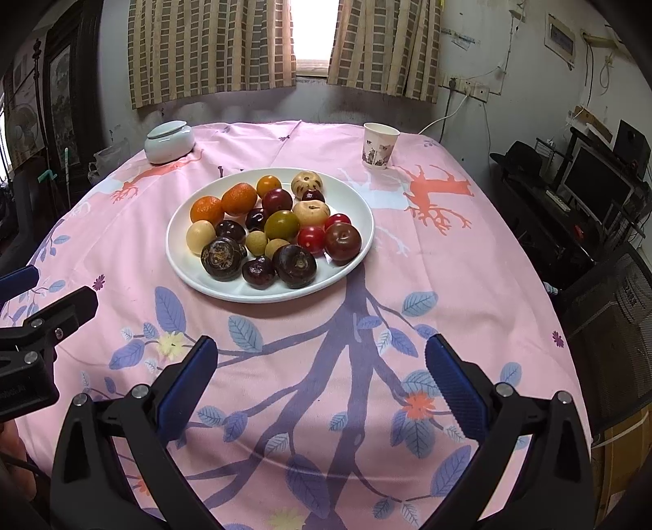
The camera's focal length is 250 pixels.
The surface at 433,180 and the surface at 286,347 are 16 inches apart.
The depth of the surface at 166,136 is 18 inches.
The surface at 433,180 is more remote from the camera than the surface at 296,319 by 8 inches.
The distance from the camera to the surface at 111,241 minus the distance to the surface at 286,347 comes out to 3 inches.
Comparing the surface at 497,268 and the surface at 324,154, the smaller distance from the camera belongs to the surface at 497,268.
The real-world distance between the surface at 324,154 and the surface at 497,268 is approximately 16 inches.
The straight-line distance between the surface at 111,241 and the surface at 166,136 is 13 inches.
